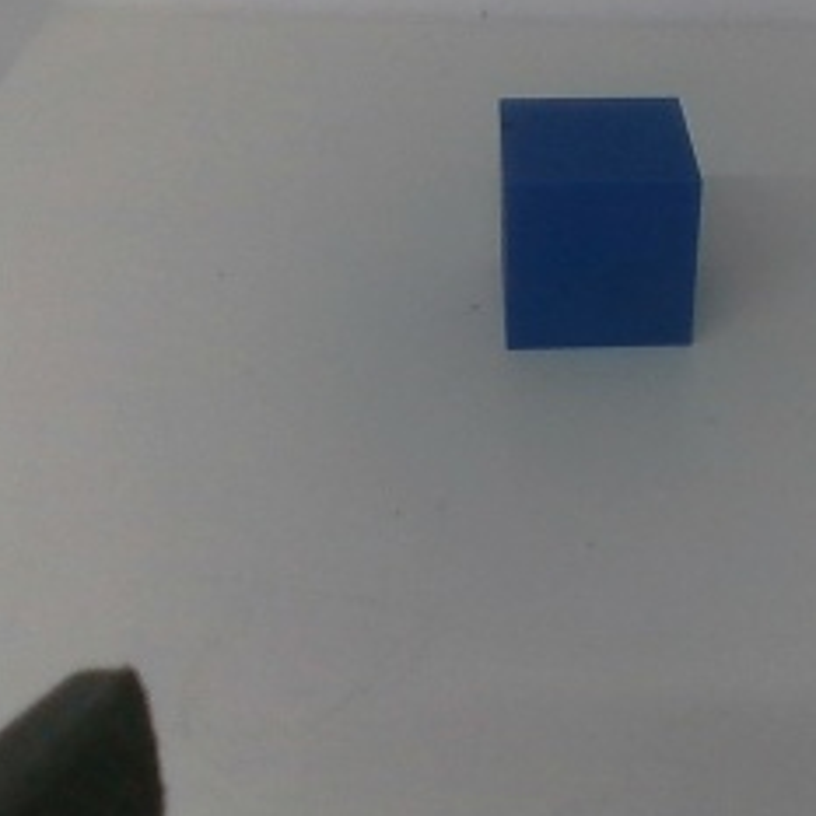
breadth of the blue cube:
51 mm.
